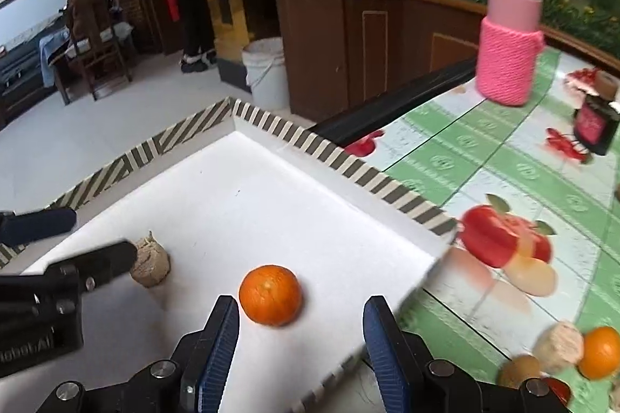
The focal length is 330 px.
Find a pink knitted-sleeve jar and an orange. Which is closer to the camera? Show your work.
Pink knitted-sleeve jar: pixel (510, 49), depth ≈ 28.5 cm
Orange: pixel (270, 295), depth ≈ 16.4 cm
Depths: 16.4 < 28.5
Closer to the camera: orange
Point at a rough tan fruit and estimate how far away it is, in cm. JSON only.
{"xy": [150, 260], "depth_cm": 19.4}
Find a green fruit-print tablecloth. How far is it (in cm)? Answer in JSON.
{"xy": [455, 157], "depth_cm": 27.9}
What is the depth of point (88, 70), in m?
2.510
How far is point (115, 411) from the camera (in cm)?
6.2
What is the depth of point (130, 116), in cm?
212.3
